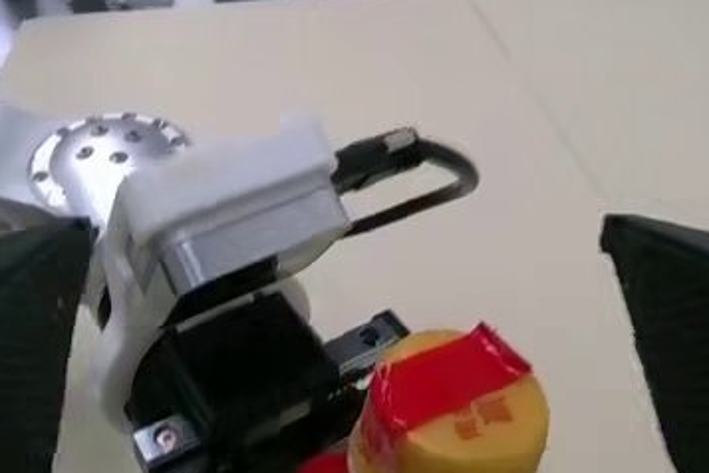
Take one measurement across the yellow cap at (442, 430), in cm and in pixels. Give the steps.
True size ~ 2.8 cm
Endpoints: (365, 413), (541, 452)
Size in pixels = sqrt((541 - 365)**2 + (452 - 413)**2) = 180 px
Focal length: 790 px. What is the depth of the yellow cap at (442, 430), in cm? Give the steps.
Depth = focal length * true size / size in pixels = 790 * 2.8 / 180 = 12.3 cm
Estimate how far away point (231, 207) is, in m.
0.16
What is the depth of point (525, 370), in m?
0.13
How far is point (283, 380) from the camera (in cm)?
19.3
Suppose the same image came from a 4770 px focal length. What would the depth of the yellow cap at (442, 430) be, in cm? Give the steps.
Depth = focal length * true size / size in pixels = 4770 * 2.8 / 180 = 74.2 cm
